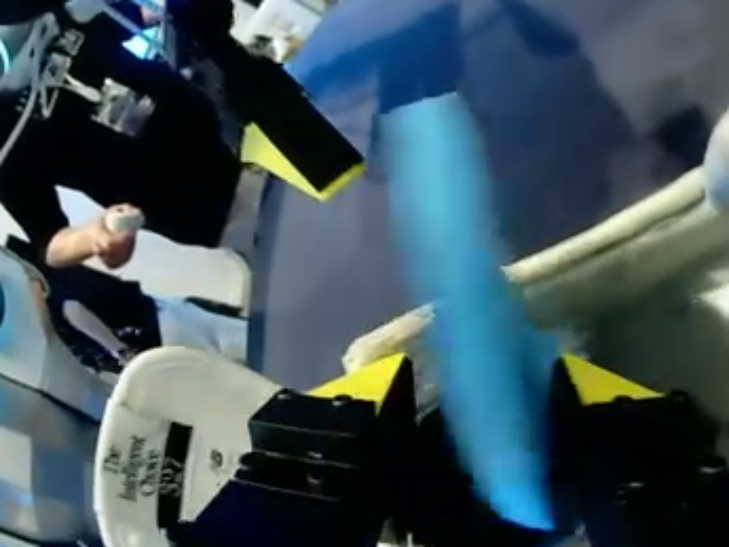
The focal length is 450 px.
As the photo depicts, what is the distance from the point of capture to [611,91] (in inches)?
7.38

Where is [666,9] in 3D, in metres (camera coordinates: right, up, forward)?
(0.152, 0.136, 0.161)

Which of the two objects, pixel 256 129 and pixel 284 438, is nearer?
pixel 284 438

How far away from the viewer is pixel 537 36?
0.803 ft

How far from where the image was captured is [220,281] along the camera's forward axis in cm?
311.2

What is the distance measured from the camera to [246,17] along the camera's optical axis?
12.903ft

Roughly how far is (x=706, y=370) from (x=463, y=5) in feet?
1.155

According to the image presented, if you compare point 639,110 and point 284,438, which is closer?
point 284,438

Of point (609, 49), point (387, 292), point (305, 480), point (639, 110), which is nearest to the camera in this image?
point (305, 480)

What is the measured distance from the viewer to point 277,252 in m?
0.540

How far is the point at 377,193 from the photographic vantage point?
0.366 meters

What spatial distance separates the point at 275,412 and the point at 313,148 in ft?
0.260

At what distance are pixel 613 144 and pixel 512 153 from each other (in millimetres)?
69

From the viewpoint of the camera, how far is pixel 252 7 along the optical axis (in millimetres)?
4003

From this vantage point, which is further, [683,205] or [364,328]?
[364,328]

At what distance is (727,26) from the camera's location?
130 millimetres

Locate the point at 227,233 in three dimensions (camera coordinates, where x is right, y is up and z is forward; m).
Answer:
(-0.293, 0.073, 0.910)

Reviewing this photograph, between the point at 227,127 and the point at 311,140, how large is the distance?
3.3 centimetres

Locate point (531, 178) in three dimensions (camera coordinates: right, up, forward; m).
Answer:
(0.090, 0.051, 0.225)

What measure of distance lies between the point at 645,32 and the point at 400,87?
0.248 metres

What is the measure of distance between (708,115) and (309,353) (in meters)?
0.356

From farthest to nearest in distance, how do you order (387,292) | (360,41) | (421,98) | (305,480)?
(360,41)
(421,98)
(387,292)
(305,480)

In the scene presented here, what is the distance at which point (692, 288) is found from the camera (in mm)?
125
